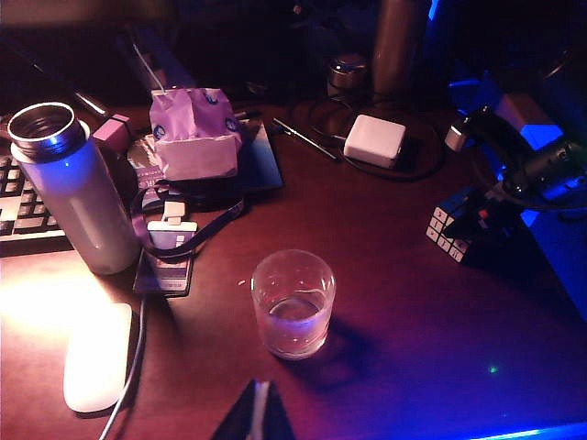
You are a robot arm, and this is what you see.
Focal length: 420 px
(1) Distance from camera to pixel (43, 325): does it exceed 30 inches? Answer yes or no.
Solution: No.
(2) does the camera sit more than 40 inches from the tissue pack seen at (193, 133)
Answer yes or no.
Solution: No.
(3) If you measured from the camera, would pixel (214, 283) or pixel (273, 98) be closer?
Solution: Pixel (214, 283).
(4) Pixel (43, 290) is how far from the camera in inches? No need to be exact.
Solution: 19 inches.
